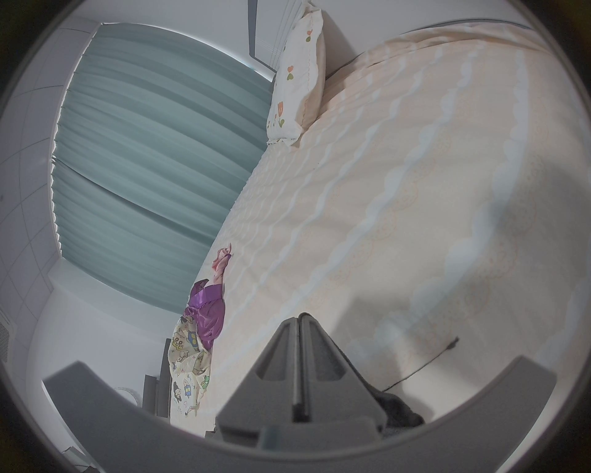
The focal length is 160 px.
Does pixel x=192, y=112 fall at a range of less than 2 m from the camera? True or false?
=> True
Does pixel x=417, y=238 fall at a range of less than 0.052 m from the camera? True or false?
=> False
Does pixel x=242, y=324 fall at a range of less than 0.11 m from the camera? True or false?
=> False
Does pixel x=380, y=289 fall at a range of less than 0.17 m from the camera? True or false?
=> True
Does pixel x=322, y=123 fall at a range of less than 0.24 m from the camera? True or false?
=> False
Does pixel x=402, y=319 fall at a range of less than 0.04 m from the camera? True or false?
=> False
